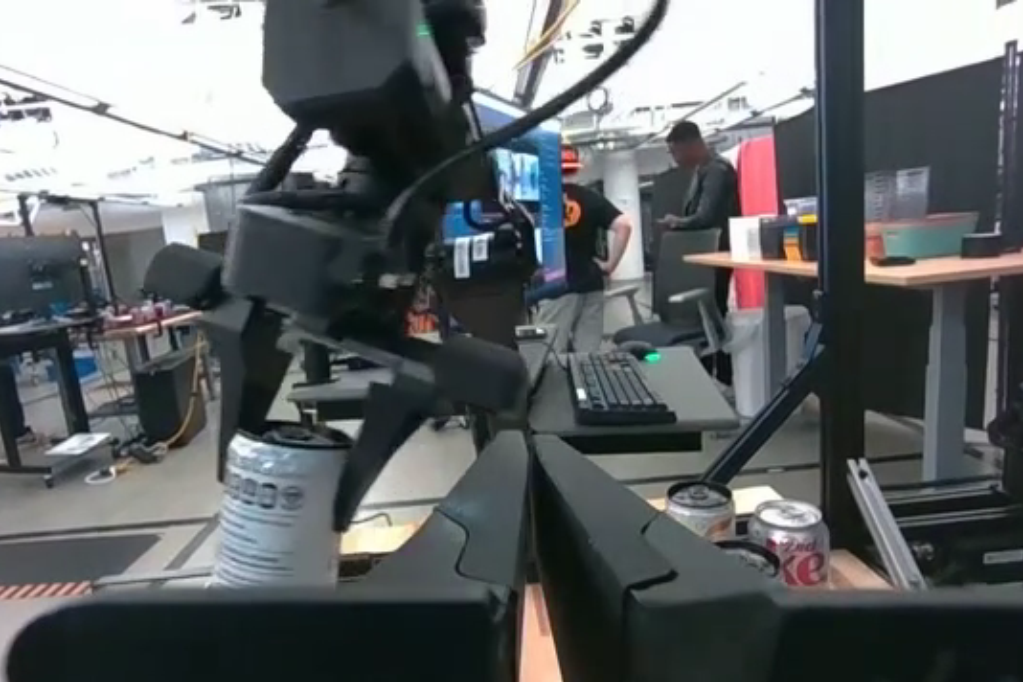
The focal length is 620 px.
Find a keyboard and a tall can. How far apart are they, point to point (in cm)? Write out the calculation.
Keyboard: pixel (615, 401), depth ≈ 104.8 cm
Tall can: pixel (280, 543), depth ≈ 26.7 cm
Offset in the image plane ≈ 32.6 cm
Depth offset = 104.8 − 26.7 = 78.1 cm
Straight-line distance = √(offset in the image plane² + depth offset²) = √(32.6² + 78.1²) = 84.6 cm
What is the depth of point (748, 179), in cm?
359.7
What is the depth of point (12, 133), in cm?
464.6
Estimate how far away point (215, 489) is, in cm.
339.6
